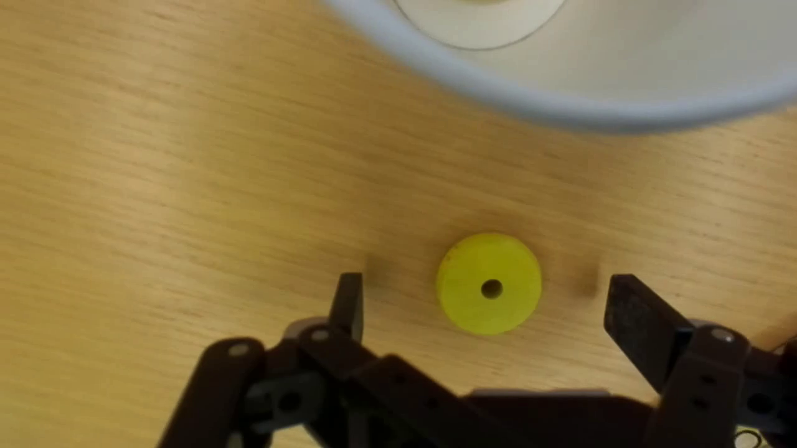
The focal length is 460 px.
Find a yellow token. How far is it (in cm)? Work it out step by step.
Position in the image: (488, 274)
Edge pixels: (436, 284), (540, 284)
Span in the image = 540 - 436 = 104 px
Real span ≈ 3.6 cm
Distance from the camera = focal length × real span / span in the image = 460 × 3.6 / 104 = 15.9 cm
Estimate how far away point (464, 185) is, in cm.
15.8
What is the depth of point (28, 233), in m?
0.166
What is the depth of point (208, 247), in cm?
16.6
